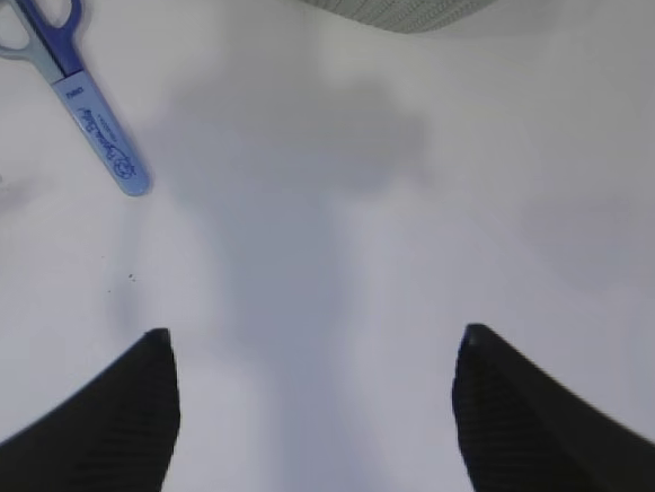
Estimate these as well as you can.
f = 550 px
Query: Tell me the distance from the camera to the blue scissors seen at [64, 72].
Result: 0.281 metres
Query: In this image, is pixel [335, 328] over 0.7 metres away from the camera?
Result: no
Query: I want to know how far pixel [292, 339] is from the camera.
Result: 0.312 metres
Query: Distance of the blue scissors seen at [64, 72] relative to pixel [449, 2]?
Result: 0.193 metres
